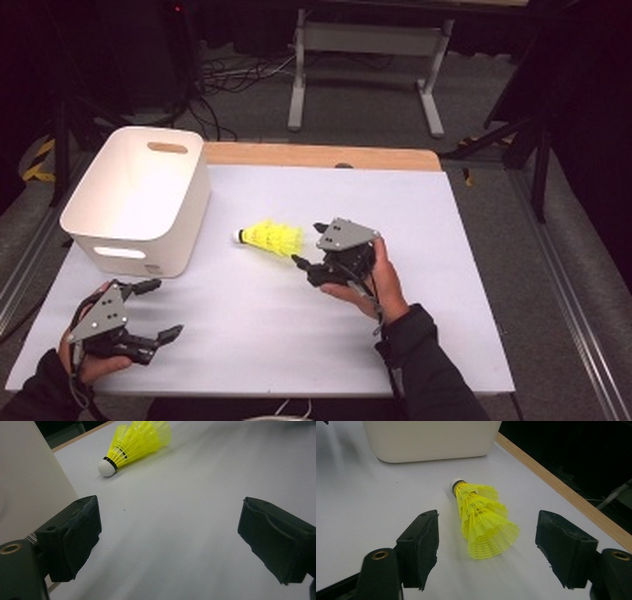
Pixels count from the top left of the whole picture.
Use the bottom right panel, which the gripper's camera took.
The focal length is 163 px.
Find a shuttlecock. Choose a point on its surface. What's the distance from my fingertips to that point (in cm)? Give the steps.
Where the fingertips would meet: at (486, 519), depth ≈ 11.2 cm
Shuttlecock: at (484, 522), depth ≈ 18.2 cm
Forward = object depth - fingertip depth = 18.2 - 11.2 = 7.0 cm
Right of the fingertips ≈ 0.3 cm
Down from the fingertips ≈ 0.7 cm
Total distance = √(forward² + right² + down²) = √(7.0² + 0.3² + 0.7²) = 7.0 cm
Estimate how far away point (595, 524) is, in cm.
31.2
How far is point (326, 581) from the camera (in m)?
0.151
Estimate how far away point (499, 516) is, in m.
0.194
